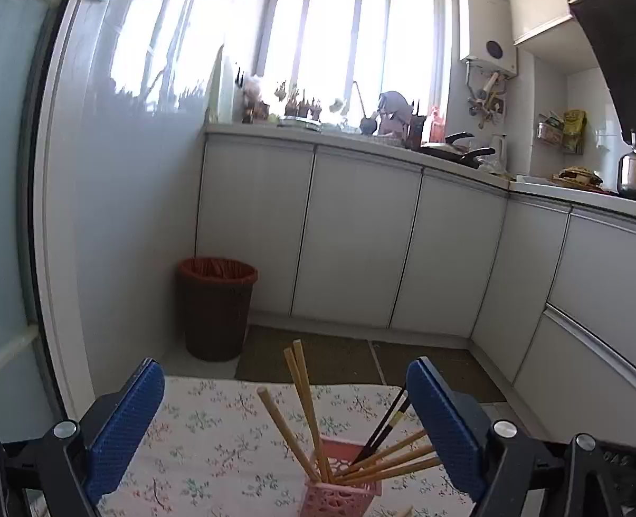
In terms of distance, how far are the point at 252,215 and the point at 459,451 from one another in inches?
44.54

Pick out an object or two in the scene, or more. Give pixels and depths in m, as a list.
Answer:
- white cabinets [357, 236]: 1.181 m
- pink perforated holder [338, 503]: 0.260 m
- floral tablecloth [209, 510]: 0.275 m
- brown waste bin [217, 307]: 0.938 m

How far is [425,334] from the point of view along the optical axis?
1308mm

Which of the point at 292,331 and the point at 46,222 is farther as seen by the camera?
the point at 292,331

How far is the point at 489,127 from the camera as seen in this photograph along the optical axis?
62.17 inches

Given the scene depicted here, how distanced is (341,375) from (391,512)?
0.741 m

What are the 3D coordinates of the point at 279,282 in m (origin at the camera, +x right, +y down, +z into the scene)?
(-0.145, 0.091, 1.221)

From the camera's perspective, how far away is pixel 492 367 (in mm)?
1123

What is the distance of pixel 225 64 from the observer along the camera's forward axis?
1.048 meters

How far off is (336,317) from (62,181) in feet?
3.630

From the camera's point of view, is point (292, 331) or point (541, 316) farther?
point (292, 331)

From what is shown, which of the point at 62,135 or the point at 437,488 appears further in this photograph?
the point at 437,488

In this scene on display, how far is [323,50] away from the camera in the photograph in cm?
159.9

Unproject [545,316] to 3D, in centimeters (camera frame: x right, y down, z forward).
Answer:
(74.3, 17.4, 85.4)

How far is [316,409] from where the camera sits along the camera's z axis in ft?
1.606

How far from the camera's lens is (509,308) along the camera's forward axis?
1067mm

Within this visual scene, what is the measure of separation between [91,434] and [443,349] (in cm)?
144.9

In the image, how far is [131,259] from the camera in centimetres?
68.6
